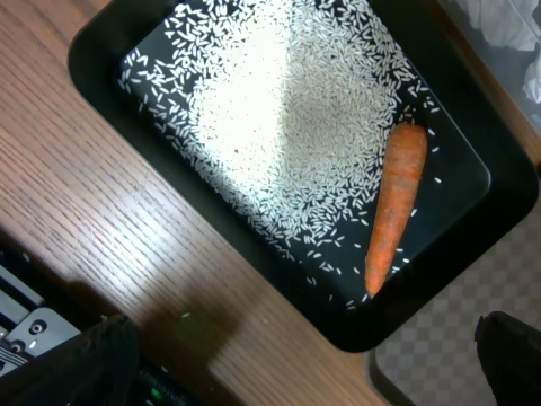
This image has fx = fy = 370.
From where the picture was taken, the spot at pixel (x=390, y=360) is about 30 centimeters away.
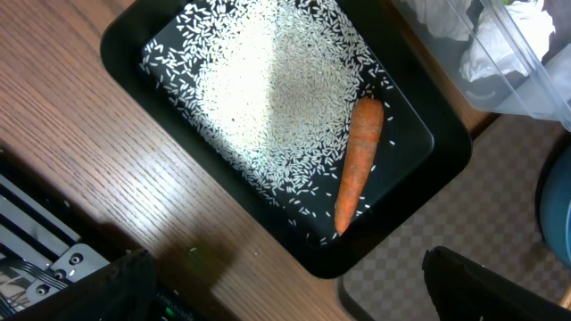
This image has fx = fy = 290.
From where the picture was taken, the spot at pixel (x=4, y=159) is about 24 centimeters away.
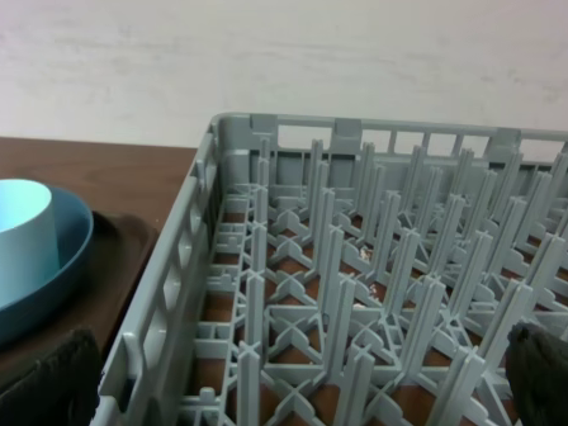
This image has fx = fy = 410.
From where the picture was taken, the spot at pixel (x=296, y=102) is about 58 centimeters away.
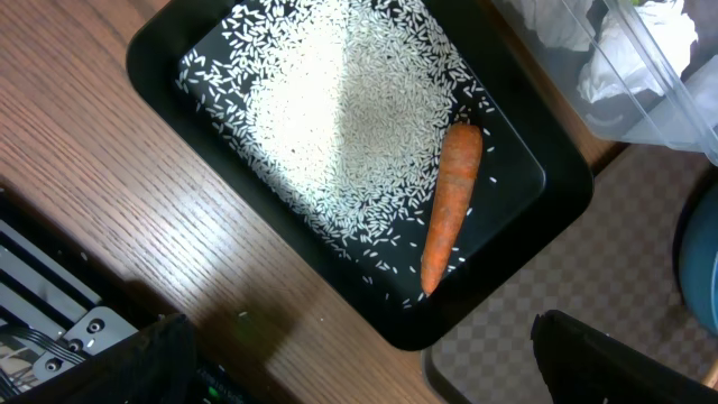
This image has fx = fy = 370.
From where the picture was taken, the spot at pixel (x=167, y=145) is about 25 centimeters away.
